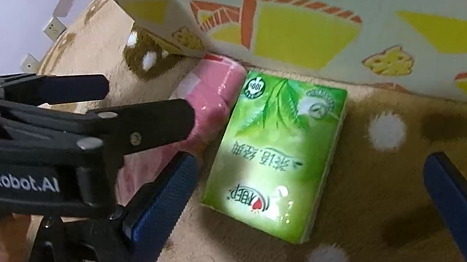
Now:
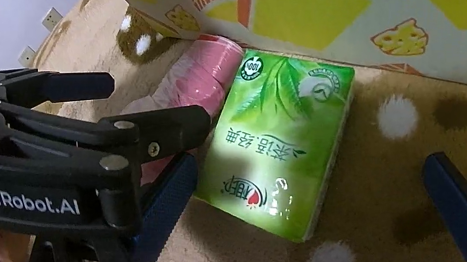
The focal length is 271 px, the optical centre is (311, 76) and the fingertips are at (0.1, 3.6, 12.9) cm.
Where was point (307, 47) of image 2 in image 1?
[304, 67]
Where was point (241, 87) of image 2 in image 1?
[245, 105]
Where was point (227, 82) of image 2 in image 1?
[231, 100]
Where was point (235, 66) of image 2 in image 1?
[238, 85]
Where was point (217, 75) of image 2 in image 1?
[222, 93]
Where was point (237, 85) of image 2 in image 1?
[241, 103]
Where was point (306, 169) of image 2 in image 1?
[303, 178]
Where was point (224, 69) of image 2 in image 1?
[228, 88]
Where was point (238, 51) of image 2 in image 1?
[241, 71]
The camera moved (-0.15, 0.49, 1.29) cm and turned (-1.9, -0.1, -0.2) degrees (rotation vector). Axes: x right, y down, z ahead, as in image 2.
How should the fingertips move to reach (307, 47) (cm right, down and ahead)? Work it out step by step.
Match in image 1: (304, 67)
Lens distortion: small
Corrected for the turn = (304, 67) rotated by (1.9, 0.1, 0.2) degrees = (305, 58)
Parallax in y = 58 - 47 = 11 px
Pixels from centre = 58 - 76 = -18 px
Depth = (focal length × move down - pixels from centre × move ahead) / parallax = (271 × 0.49 - (-18) × 1.29) / 11 = (132.79 - (-23.22)) / 11 = 156.01 / 11 = 14.2 cm
Right of the camera = (x - centre x) × depth / focal length = (307 - 311) × 14.2 / 271 = -0.2 cm
Down from the camera = (y - centre y) × depth / focal length = (47 - 76) × 14.2 / 271 = -1.5 cm
Offset = (right, down, depth) - fingertips = (-0.2, -1.5, 14.2) - (0.1, 3.6, 12.9) = (-0.3, -5.1, 1.3) cm
Would closing now pinch that exact spot? no
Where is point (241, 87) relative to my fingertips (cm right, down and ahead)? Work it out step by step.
Match in image 1: (245, 105)
Lens distortion: small
Corrected for the turn = (245, 105) rotated by (1.9, 0.1, 0.2) degrees = (246, 96)
Parallax in y = 96 - 87 = 9 px, too small to triangulate
Depth ≈ 11.4 cm
Right of the camera = (x - centre x) × depth / focal length = (241 - 311) × 11.4 / 271 = -2.9 cm
Down from the camera = (y - centre y) × depth / focal length = (87 - 76) × 11.4 / 271 = 0.5 cm
Offset = (right, down, depth) - fingertips = (-2.9, 0.5, 11.4) - (0.1, 3.6, 12.9) = (-3.0, -3.1, -1.5) cm
Would closing now pinch that exact spot? no
